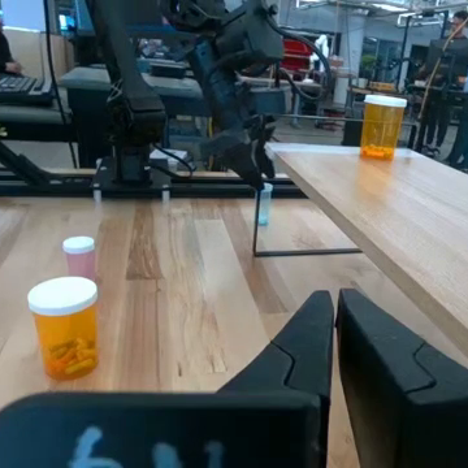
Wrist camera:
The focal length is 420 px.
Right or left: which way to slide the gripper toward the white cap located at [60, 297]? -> Left.
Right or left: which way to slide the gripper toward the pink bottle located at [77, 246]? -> Left.
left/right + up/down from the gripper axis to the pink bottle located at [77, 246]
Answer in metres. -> Left: 0.212 metres, then down: 0.090 metres.
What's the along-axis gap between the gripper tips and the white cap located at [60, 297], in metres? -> Approximately 0.169 metres.
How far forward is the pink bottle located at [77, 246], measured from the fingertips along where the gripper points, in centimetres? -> Approximately 26.7 centimetres.
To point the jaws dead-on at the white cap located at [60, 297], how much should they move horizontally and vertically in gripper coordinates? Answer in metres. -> Left: 0.177 metres, then down: 0.089 metres.
